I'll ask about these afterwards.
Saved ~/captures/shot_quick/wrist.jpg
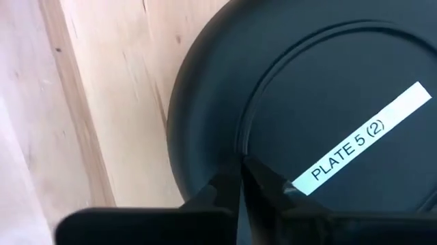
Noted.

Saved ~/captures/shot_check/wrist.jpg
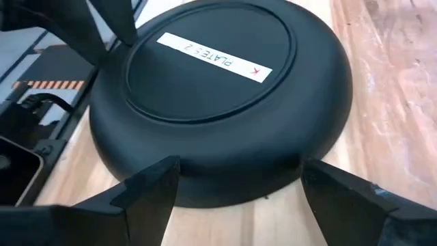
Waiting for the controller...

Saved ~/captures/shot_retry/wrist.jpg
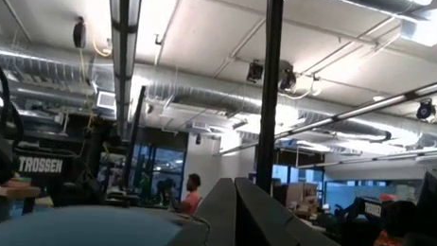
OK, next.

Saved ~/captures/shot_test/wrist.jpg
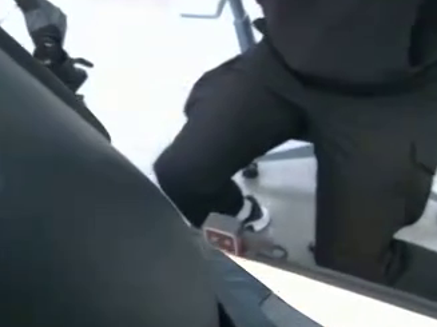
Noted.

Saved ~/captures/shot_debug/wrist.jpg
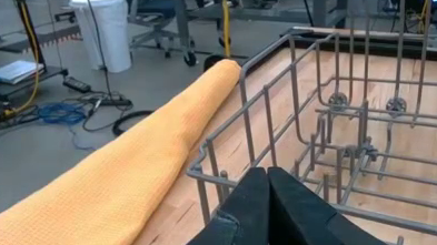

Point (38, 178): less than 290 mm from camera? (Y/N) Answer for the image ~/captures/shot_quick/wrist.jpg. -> Y
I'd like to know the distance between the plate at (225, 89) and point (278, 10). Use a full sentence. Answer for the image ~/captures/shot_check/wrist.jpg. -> Taking depth into account, the plate at (225, 89) and point (278, 10) are 81 mm apart.
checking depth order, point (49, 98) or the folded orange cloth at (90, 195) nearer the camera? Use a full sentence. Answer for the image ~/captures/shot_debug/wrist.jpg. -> Looking at point (49, 98) and the folded orange cloth at (90, 195), what sits nearer the lens is the folded orange cloth at (90, 195).
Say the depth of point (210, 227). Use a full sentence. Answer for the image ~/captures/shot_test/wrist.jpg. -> The z-distance from the camera to point (210, 227) is 558 mm.
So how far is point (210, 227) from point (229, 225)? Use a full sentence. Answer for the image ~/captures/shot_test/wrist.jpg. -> A string stretched from point (210, 227) to point (229, 225) would measure 24 mm.
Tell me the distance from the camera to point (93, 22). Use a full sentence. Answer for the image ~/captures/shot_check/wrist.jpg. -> The camera is separated from point (93, 22) by 213 mm.
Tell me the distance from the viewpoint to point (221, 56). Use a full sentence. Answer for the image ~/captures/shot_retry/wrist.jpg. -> Point (221, 56) is at a depth of 3875 mm.
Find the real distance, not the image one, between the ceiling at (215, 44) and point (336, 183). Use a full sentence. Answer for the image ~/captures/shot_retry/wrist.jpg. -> As the crow flies, the ceiling at (215, 44) to point (336, 183) is 3101 mm.
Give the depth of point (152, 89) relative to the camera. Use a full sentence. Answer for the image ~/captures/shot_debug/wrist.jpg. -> Measured from the camera, point (152, 89) is 2751 mm away.
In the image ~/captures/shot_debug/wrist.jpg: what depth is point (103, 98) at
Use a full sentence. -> The camera depth at point (103, 98) is 2648 mm.
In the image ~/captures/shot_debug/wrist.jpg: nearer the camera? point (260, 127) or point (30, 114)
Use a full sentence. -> Between point (260, 127) and point (30, 114), the lens is nearest to point (260, 127).
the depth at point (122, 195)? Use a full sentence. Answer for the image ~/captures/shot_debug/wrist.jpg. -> The camera sees point (122, 195) at a depth of 329 mm.
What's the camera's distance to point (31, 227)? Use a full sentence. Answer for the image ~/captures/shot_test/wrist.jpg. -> Relative to the camera, point (31, 227) sits at a depth of 47 mm.
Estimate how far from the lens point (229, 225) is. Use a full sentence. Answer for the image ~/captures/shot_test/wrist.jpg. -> Point (229, 225) has a depth from the camera of 558 mm.
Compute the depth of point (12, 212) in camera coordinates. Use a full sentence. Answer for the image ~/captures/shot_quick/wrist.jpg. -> The estimated depth of point (12, 212) from the camera is 131 mm.
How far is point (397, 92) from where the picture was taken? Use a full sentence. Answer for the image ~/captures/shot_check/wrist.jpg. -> The range from the camera to point (397, 92) is 135 mm.
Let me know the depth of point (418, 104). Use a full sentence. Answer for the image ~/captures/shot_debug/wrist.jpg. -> Measured from the camera, point (418, 104) is 458 mm away.
